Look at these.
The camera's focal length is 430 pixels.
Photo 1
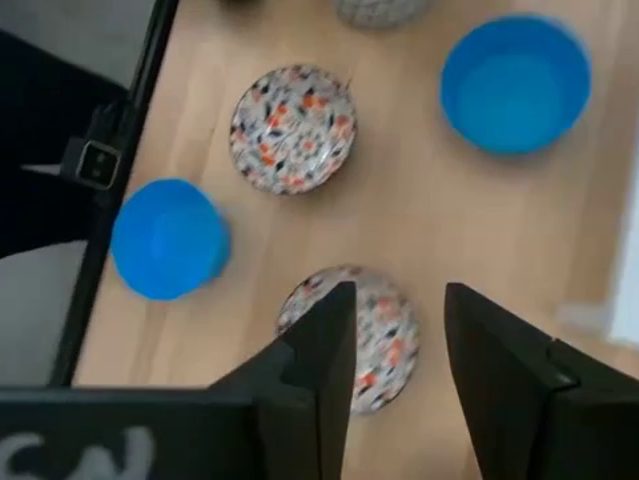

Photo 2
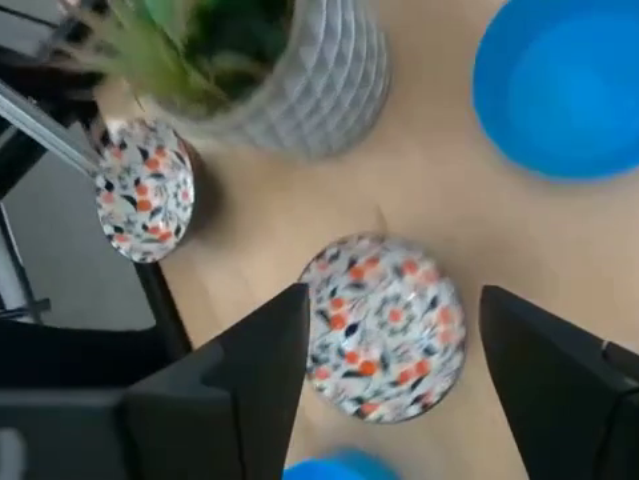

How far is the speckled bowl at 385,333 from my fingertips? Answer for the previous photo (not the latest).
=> roughly 266mm
